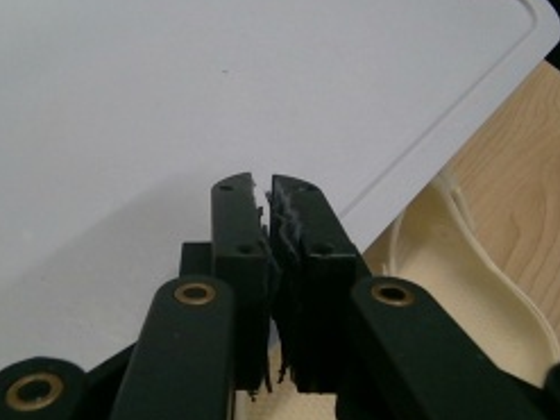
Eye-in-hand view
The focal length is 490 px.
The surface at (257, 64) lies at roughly 141mm from the camera.
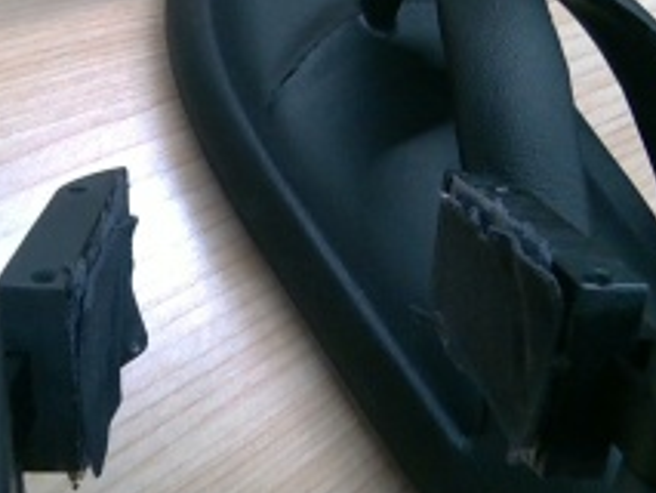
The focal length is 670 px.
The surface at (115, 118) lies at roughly 170mm from the camera.
